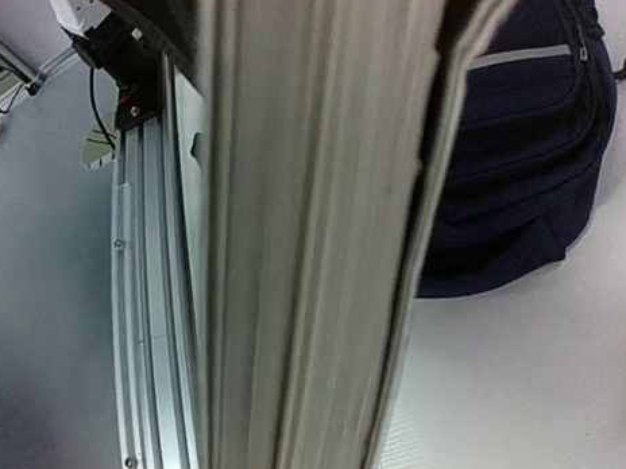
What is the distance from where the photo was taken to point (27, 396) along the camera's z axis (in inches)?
18.04

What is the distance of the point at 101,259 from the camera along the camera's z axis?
50.3 cm

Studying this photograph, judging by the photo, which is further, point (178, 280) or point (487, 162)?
point (178, 280)

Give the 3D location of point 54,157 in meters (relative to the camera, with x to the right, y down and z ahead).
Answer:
(-0.392, -0.126, 0.631)

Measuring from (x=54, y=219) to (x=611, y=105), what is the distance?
0.651 metres

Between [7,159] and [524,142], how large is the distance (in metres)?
0.786

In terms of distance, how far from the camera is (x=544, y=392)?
0.317 meters

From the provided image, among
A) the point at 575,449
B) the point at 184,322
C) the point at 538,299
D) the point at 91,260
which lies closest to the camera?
the point at 575,449

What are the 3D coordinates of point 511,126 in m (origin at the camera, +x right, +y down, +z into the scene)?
(0.142, -0.078, 0.305)

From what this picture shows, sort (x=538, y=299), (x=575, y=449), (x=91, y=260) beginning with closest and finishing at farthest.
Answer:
(x=575, y=449)
(x=538, y=299)
(x=91, y=260)

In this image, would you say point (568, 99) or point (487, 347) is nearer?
point (568, 99)

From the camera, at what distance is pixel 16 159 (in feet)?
2.220

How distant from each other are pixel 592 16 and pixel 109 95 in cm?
64.4

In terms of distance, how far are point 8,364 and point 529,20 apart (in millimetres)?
676

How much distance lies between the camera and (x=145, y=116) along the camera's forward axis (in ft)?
1.888

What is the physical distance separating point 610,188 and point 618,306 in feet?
0.358

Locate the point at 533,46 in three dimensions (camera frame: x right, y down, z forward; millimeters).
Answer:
(170, -144, 311)

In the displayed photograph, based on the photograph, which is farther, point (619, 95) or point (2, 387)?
point (2, 387)

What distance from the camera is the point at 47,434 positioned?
16.79 inches

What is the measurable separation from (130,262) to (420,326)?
0.314m

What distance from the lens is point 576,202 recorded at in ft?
1.076

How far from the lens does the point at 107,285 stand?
1.589 feet

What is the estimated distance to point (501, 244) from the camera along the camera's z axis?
0.318 m
